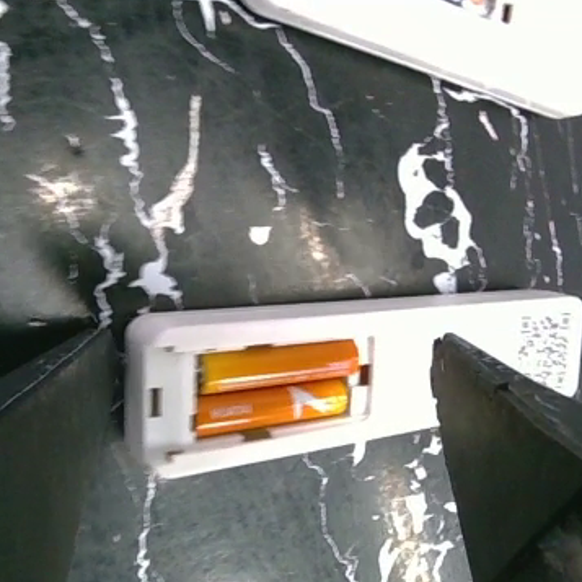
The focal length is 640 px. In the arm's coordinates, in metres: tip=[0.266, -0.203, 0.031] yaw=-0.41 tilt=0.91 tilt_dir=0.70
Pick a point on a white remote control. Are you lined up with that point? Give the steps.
White remote control: pixel (405, 357)
Spot straight below the gripper: (261, 345)
Offset right in the picture ~ 0.044 m
Offset up in the picture ~ -0.007 m
Picture right, in the arm's axes = (cos(yaw), sin(yaw)) = (cos(-0.41), sin(-0.41)) = (0.917, -0.399)
Picture up, in the arm's axes = (-sin(yaw), cos(yaw)) = (0.399, 0.917)
Move = offset right * picture right + offset up * picture up = 0.044 * (0.917, -0.399) + (-0.007) * (0.399, 0.917) = (0.038, -0.024) m
New position = tip + move = (0.266, -0.203) + (0.038, -0.024) = (0.304, -0.227) m
Length of the move = sqrt(0.038**2 + (-0.024)**2) = 0.045 m
Lined up (within 0.02 m)? 0.045 >= 0.02, so no
